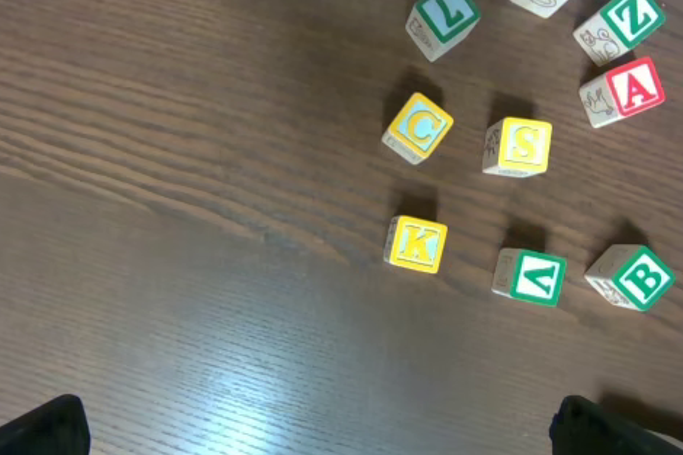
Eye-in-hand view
Prompt: Give the lateral move that would center the gripper on the green-lettered cube seen at (531, 271). Answer in centimeters. Leave out the unit. Use signs: + is right.
Response: 13.1

Prompt: How far must the jaws travel forward to reach the level of the yellowish cube seen at (414, 247) (centimeters)? Leave out the unit.
Response: 18.9

Prompt: How far is the green-lettered cube seen at (531, 271) in front of your fingers, counting only the gripper's forward direction (centimeters)? Leave out the unit.
Response: 18.3

Prompt: How much does the wrist need to advance for the fingertips to be even with the light-wood cube seen at (629, 276) (centimeters)? Leave out the unit.
Response: 18.2

Prompt: distance left right from fingers to the yellowish cube seen at (414, 247) (centimeters)? Leave out the unit. Use signs: + is right.
Response: 6.0

